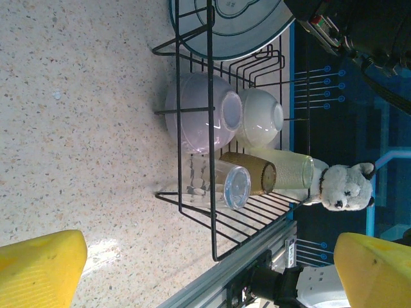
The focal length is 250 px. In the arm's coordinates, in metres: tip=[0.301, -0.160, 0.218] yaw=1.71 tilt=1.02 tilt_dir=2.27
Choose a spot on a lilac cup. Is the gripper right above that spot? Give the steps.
Lilac cup: pixel (196, 115)
Going straight down, the gripper lands at: (17, 192)
Offset right in the picture ≈ 0.154 m
Offset up in the picture ≈ 0.079 m
Picture right, in the arm's axes = (cos(yaw), sin(yaw)) = (cos(1.71), sin(1.71)) = (-0.139, 0.990)
Picture up, in the arm's axes = (-sin(yaw), cos(yaw)) = (-0.990, -0.139)
Move = offset right × picture right + offset up × picture up = 0.154 × (-0.139, 0.990) + 0.079 × (-0.990, -0.139) = (-0.100, 0.141) m
Target = tip + move = (0.301, -0.160) + (-0.100, 0.141) = (0.201, -0.019) m
Length of the move = √((-0.100)² + 0.141²) = 0.173 m
Lined up (within 0.02 m)? 0.173 ≥ 0.02, so no
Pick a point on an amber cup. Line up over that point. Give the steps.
Amber cup: pixel (259, 174)
Going straight down, the gripper lands at: (17, 192)
Offset right in the picture ≈ 0.275 m
Offset up in the picture ≈ 0.002 m
Picture right, in the arm's axes = (cos(yaw), sin(yaw)) = (cos(1.71), sin(1.71)) = (-0.139, 0.990)
Picture up, in the arm's axes = (-sin(yaw), cos(yaw)) = (-0.990, -0.139)
Move = offset right × picture right + offset up × picture up = 0.275 × (-0.139, 0.990) + 0.002 × (-0.990, -0.139) = (-0.040, 0.272) m
Target = tip + move = (0.301, -0.160) + (-0.040, 0.272) = (0.261, 0.112) m
Length of the move = √((-0.040)² + 0.272²) = 0.275 m
Lined up to begin with (within 0.02 m)? 0.275 ≥ 0.02, so no
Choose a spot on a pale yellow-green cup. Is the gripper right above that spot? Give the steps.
Pale yellow-green cup: pixel (289, 170)
Going straight down, the gripper lands at: (17, 192)
Offset right in the picture ≈ 0.362 m
Offset up in the picture ≈ 0.005 m
Picture right, in the arm's axes = (cos(yaw), sin(yaw)) = (cos(1.71), sin(1.71)) = (-0.139, 0.990)
Picture up, in the arm's axes = (-sin(yaw), cos(yaw)) = (-0.990, -0.139)
Move = offset right × picture right + offset up × picture up = 0.362 × (-0.139, 0.990) + 0.005 × (-0.990, -0.139) = (-0.055, 0.358) m
Target = tip + move = (0.301, -0.160) + (-0.055, 0.358) = (0.246, 0.198) m
Length of the move = √((-0.055)² + 0.358²) = 0.362 m
Lined up (within 0.02 m)? 0.362 ≥ 0.02, so no
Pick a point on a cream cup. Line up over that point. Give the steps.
Cream cup: pixel (260, 117)
Going straight down, the gripper lands at: (17, 192)
Offset right in the picture ≈ 0.320 m
Offset up in the picture ≈ 0.096 m
Picture right, in the arm's axes = (cos(yaw), sin(yaw)) = (cos(1.71), sin(1.71)) = (-0.139, 0.990)
Picture up, in the arm's axes = (-sin(yaw), cos(yaw)) = (-0.990, -0.139)
Move = offset right × picture right + offset up × picture up = 0.320 × (-0.139, 0.990) + 0.096 × (-0.990, -0.139) = (-0.140, 0.303) m
Target = tip + move = (0.301, -0.160) + (-0.140, 0.303) = (0.161, 0.143) m
Length of the move = √((-0.140)² + 0.303²) = 0.334 m
Lined up to begin with (within 0.02 m)? 0.334 ≥ 0.02, so no
